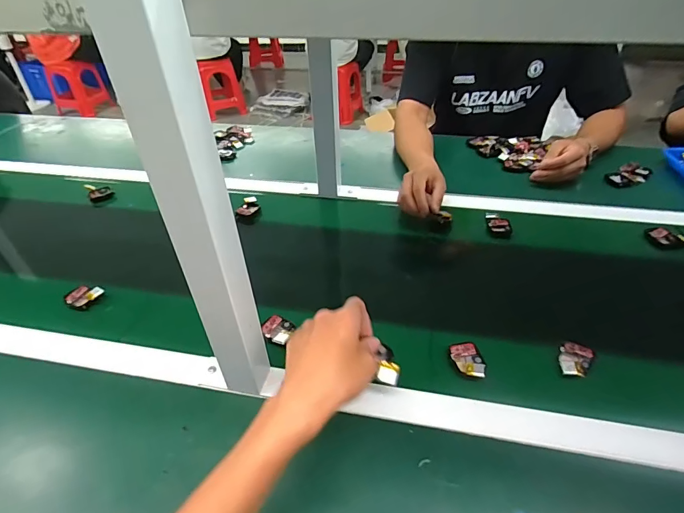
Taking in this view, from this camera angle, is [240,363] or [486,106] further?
[486,106]

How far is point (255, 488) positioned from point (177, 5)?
0.319 m

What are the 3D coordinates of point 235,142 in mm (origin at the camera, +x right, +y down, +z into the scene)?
(-262, -279, 982)

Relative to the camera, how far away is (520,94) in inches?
38.86

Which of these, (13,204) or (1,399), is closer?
(1,399)

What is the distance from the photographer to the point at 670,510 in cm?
36.5

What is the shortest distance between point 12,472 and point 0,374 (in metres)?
0.275

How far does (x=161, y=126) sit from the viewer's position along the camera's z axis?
265 millimetres

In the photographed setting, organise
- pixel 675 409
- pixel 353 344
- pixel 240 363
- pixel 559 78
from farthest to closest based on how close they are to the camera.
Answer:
pixel 559 78 → pixel 675 409 → pixel 240 363 → pixel 353 344

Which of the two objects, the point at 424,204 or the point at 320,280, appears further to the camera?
the point at 320,280

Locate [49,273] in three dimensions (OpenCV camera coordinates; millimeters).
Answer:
(-981, 58, 1346)

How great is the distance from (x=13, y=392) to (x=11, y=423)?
0.084 meters

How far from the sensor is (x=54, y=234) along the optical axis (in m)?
1.306

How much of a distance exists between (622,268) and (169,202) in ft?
2.387

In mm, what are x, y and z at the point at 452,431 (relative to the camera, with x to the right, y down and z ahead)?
(119, 187, 429)

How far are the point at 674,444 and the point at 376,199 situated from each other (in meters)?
0.558

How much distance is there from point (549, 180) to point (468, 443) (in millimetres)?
572

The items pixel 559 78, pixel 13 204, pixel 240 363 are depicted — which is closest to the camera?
pixel 240 363

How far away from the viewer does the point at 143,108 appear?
26.0 cm

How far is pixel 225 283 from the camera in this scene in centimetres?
35.0

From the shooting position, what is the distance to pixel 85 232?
129.9 cm

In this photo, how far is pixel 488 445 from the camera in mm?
411

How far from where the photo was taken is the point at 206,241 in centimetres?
32.2
